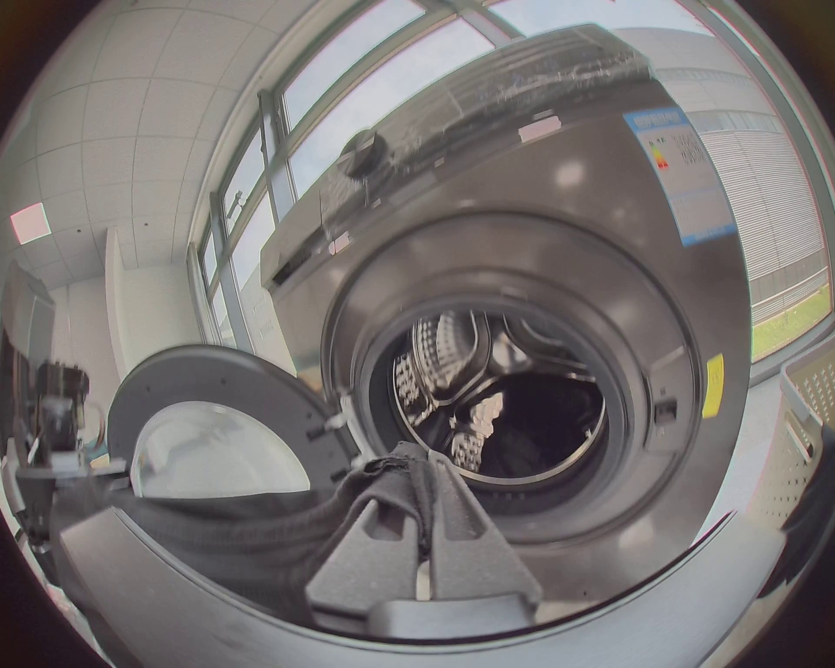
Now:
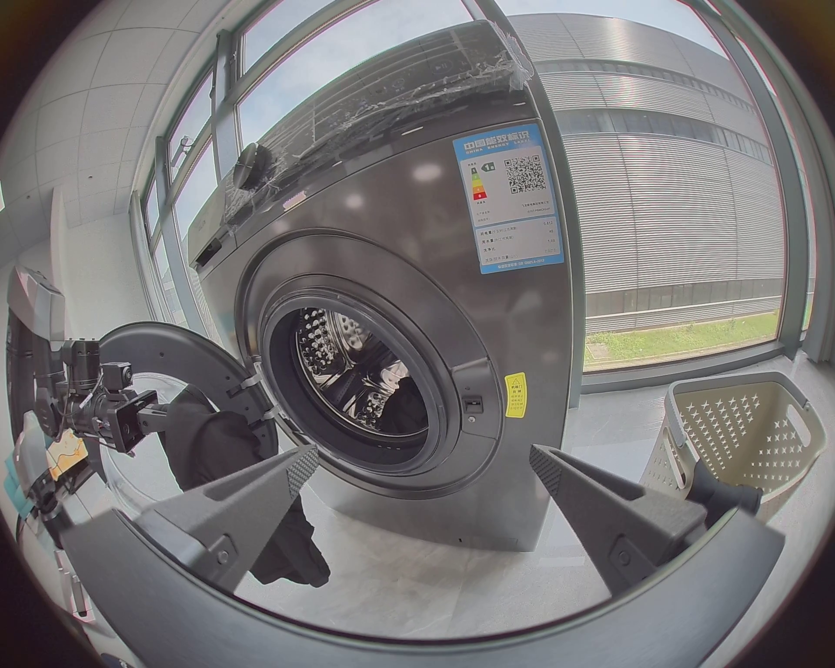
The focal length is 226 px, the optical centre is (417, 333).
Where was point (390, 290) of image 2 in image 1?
[576, 277]
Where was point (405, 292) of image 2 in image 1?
[597, 276]
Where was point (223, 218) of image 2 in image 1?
[318, 219]
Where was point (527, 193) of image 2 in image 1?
[696, 165]
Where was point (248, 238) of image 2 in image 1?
[355, 237]
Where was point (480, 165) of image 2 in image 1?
[654, 138]
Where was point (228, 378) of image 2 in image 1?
[310, 416]
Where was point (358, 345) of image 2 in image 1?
[445, 381]
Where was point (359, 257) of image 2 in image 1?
[533, 238]
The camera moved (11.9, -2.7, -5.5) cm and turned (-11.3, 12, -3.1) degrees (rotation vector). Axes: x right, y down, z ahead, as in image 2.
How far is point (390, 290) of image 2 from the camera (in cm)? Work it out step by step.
Same point in image 1: (576, 277)
Lens distortion: too large to triangulate
Estimated depth ≈ 21.6 cm
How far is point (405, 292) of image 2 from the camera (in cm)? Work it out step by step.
Same point in image 1: (597, 276)
Lens distortion: too large to triangulate
Estimated depth ≈ 21.0 cm
